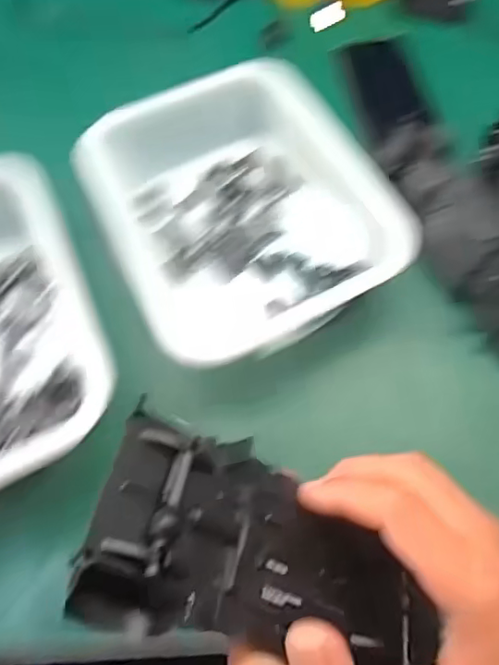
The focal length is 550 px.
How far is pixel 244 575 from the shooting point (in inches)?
8.76

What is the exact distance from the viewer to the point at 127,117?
46.4 centimetres

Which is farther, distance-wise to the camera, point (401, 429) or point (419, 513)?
point (401, 429)

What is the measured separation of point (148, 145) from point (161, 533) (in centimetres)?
36.8

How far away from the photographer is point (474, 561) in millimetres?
215

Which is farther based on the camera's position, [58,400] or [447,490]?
[58,400]

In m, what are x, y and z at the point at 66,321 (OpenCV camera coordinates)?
(-0.138, -0.010, 0.443)

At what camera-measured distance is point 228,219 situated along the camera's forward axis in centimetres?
47.7

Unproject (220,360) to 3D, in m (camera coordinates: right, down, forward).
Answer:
(-0.019, 0.019, 0.401)

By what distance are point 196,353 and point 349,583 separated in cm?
19.0

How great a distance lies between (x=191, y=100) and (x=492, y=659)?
0.443 m

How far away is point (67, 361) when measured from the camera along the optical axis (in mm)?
431

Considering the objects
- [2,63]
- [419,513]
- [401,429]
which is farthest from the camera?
[2,63]

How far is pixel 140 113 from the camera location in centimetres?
46.7

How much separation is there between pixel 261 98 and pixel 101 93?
432 millimetres

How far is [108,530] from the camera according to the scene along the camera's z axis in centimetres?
19.9

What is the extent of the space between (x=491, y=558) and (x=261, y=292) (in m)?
0.262

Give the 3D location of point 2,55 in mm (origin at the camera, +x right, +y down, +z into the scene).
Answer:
(-316, -359, 719)

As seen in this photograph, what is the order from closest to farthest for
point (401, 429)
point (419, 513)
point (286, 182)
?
point (419, 513) → point (401, 429) → point (286, 182)

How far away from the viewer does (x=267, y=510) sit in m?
0.241

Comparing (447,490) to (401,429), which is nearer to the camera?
(447,490)

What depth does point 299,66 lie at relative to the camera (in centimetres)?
60.5

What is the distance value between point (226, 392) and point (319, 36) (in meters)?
0.431
